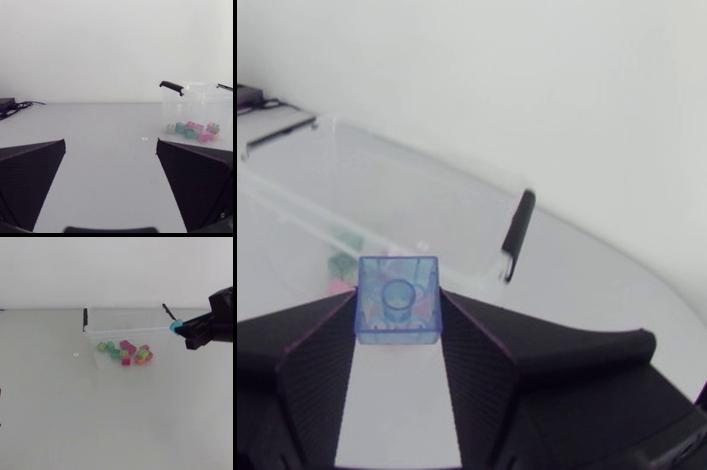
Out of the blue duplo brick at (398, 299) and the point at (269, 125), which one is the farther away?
The point at (269, 125).
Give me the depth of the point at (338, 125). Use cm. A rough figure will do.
35 centimetres.
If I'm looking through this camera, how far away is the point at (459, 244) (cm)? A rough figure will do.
48 centimetres.
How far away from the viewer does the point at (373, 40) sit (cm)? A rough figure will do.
58 centimetres.
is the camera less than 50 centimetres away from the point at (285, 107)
No.
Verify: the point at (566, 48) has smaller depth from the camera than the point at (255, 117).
Yes.
